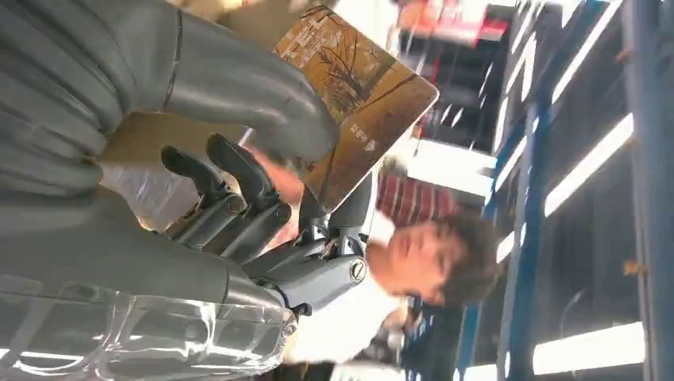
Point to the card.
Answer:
(358, 95)

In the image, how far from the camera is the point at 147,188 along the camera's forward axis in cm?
51.2

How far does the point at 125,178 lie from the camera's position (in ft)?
1.543

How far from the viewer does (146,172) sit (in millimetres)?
502

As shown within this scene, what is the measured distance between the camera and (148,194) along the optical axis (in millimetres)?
518

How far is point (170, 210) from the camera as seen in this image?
22.60 inches

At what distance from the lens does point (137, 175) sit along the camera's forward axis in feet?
1.598
